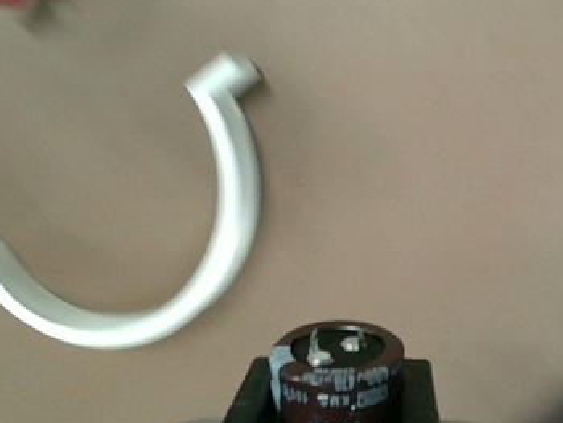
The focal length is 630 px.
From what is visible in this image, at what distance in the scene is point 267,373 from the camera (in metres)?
0.156

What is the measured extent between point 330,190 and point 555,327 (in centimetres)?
12.5

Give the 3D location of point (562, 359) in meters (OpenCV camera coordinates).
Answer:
(0.133, 0.071, 0.282)

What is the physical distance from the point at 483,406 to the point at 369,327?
0.558 feet

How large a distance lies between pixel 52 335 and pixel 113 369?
1.57 inches

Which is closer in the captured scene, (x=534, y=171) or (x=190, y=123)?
(x=534, y=171)

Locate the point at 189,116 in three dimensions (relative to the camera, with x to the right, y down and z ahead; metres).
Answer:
(-0.045, -0.048, 0.321)

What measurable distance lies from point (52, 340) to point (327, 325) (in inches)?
9.93

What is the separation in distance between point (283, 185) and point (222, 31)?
0.266 ft

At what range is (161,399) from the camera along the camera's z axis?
355 millimetres

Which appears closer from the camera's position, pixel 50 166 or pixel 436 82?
pixel 436 82

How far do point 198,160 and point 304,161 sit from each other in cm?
5.6

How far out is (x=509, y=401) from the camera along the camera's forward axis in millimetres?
293

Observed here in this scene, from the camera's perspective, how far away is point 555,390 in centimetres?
28.5

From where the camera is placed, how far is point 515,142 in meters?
0.272

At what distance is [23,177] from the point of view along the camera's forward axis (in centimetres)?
35.9

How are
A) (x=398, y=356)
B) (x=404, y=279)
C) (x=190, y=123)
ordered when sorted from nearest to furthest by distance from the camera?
(x=398, y=356) < (x=404, y=279) < (x=190, y=123)

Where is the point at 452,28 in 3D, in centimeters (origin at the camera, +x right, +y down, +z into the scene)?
(7.8, -8.4, 27.2)

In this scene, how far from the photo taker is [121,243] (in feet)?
1.135

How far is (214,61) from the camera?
1.024 feet

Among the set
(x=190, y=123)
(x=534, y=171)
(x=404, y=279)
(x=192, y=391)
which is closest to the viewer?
(x=534, y=171)

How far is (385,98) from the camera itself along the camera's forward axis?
28.8 centimetres

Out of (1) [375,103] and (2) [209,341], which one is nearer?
(1) [375,103]
